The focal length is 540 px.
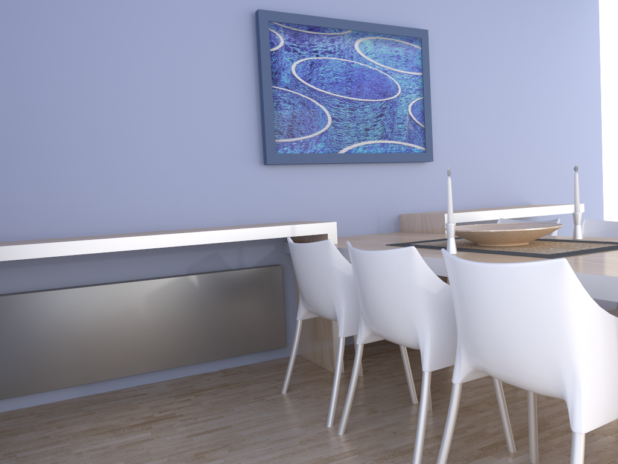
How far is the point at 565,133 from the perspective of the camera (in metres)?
4.44

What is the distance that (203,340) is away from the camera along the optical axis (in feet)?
9.91

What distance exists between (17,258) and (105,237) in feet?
1.35

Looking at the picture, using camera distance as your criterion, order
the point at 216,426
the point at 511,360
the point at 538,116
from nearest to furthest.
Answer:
the point at 511,360 < the point at 216,426 < the point at 538,116

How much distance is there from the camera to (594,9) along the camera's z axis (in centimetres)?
456

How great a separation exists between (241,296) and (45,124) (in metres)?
1.37

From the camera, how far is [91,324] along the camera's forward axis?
2.75m

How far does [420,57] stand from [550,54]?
54.6 inches

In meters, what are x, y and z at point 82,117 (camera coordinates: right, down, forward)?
(-1.18, -0.59, 2.78)

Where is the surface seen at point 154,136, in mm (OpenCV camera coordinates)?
(-850, -524, 2949)

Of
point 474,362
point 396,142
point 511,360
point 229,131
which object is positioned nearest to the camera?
point 511,360

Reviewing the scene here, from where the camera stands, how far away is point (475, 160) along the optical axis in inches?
158

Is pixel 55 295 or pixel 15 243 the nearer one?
pixel 15 243

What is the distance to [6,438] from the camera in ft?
7.63

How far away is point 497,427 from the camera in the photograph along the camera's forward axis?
2.18 meters

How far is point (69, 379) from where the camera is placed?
271 cm

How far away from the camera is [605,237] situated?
277 centimetres

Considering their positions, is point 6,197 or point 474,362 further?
point 6,197

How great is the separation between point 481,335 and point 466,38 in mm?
3049

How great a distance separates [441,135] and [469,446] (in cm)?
239

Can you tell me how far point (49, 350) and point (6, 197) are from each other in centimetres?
79

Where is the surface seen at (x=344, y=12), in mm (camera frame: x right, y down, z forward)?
(229, -1417, 3467)

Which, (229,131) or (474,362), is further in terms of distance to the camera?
(229,131)
